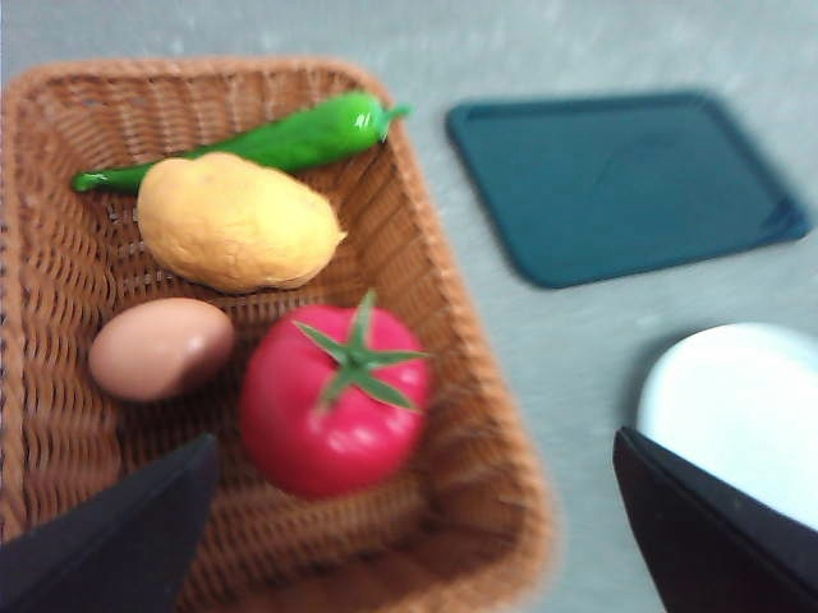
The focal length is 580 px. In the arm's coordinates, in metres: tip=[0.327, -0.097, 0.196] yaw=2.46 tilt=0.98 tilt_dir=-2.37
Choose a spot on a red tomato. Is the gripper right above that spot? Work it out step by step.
Red tomato: pixel (335, 411)
Going straight down, the gripper lands at: (362, 577)
Offset right in the picture ≈ -0.017 m
Offset up in the picture ≈ 0.048 m
Picture right, in the arm's axes = (cos(yaw), sin(yaw)) = (cos(2.46), sin(2.46)) = (-0.777, 0.630)
Picture up, in the arm's axes = (-sin(yaw), cos(yaw)) = (-0.630, -0.777)
Move = offset right × picture right + offset up × picture up = -0.017 × (-0.777, 0.630) + 0.048 × (-0.630, -0.777) = (-0.017, -0.048) m
Goal = tip + move = (0.327, -0.097) + (-0.017, -0.048) = (0.310, -0.145) m
Distance to move = √((-0.017)² + (-0.048)²) = 0.051 m
Lined up (within 0.02 m)? 0.051 ≥ 0.02, so no
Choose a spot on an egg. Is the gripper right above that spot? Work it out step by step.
Egg: pixel (161, 349)
Going straight down, the gripper lands at: (362, 577)
Offset right in the picture ≈ -0.093 m
Offset up in the picture ≈ 0.083 m
Picture right, in the arm's axes = (cos(yaw), sin(yaw)) = (cos(2.46), sin(2.46)) = (-0.777, 0.630)
Picture up, in the arm's axes = (-sin(yaw), cos(yaw)) = (-0.630, -0.777)
Move = offset right × picture right + offset up × picture up = -0.093 × (-0.777, 0.630) + 0.083 × (-0.630, -0.777) = (0.020, -0.123) m
Goal = tip + move = (0.327, -0.097) + (0.020, -0.123) = (0.347, -0.220) m
Distance to move = √(0.020² + (-0.123)²) = 0.125 m
Lined up (within 0.02 m)? 0.125 ≥ 0.02, so no
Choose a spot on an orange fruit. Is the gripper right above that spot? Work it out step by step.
Orange fruit: pixel (237, 224)
Going straight down, the gripper lands at: (362, 577)
Offset right in the picture ≈ -0.069 m
Offset up in the picture ≈ 0.139 m
Picture right, in the arm's axes = (cos(yaw), sin(yaw)) = (cos(2.46), sin(2.46)) = (-0.777, 0.630)
Picture up, in the arm's axes = (-sin(yaw), cos(yaw)) = (-0.630, -0.777)
Move = offset right × picture right + offset up × picture up = -0.069 × (-0.777, 0.630) + 0.139 × (-0.630, -0.777) = (-0.034, -0.151) m
Goal = tip + move = (0.327, -0.097) + (-0.034, -0.151) = (0.293, -0.248) m
Distance to move = √((-0.034)² + (-0.151)²) = 0.155 m
Lined up (within 0.02 m)? 0.155 ≥ 0.02, so no
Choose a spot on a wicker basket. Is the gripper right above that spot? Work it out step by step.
Wicker basket: pixel (485, 423)
Going straight down, the gripper lands at: (362, 577)
Offset right in the picture ≈ 0.049 m
Offset up in the picture ≈ 0.057 m
Picture right, in the arm's axes = (cos(yaw), sin(yaw)) = (cos(2.46), sin(2.46)) = (-0.777, 0.630)
Picture up, in the arm's axes = (-sin(yaw), cos(yaw)) = (-0.630, -0.777)
Move = offset right × picture right + offset up × picture up = 0.049 × (-0.777, 0.630) + 0.057 × (-0.630, -0.777) = (-0.074, -0.013) m
Goal = tip + move = (0.327, -0.097) + (-0.074, -0.013) = (0.253, -0.110) m
Distance to move = √((-0.074)² + (-0.013)²) = 0.075 m
Lined up (within 0.02 m)? 0.075 ≥ 0.02, so no
